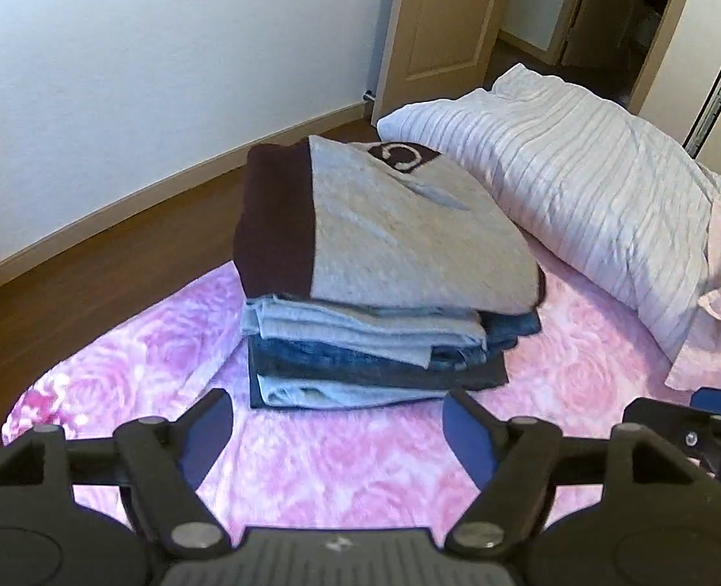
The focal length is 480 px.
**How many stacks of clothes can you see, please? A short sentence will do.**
There is one stack of clothes.

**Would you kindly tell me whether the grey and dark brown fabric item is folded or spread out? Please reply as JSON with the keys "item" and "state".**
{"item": "grey and dark brown fabric item", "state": "folded"}

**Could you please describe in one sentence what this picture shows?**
A robot gripper faces a neat stack of folded clothes on a bed with a pink rose-patterned cover, with a striped pillow beside the stack and a wooden door in the background.

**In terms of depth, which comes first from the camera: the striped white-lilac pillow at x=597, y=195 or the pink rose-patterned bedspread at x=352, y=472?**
pink rose-patterned bedspread

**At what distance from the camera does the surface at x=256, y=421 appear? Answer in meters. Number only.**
0.55

